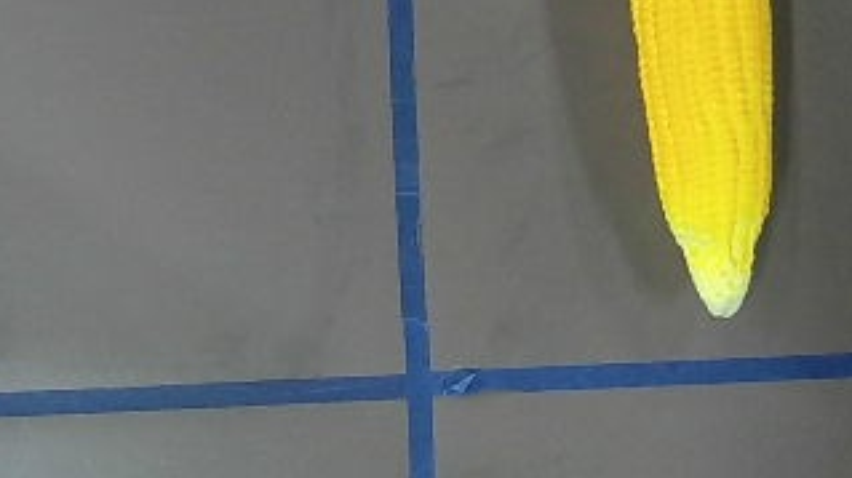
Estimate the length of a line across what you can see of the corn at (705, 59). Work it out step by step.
Physical span: about 4.6 cm
Opposite edges: (640, 66), (770, 53)
Span in pixels = sqrt((770 - 640)^2 + (66 - 53)^2) = 131 px
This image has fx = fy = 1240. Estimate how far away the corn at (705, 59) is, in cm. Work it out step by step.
Depth = focal length * physical span / span in pixels = 1240 * 4.6 / 131 = 43.5 cm
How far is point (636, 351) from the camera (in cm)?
49.5
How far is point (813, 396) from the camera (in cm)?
49.6
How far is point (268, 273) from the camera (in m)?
0.492
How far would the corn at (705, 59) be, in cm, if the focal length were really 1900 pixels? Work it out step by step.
Depth = focal length * physical span / span in pixels = 1900 * 4.6 / 131 = 66.7 cm
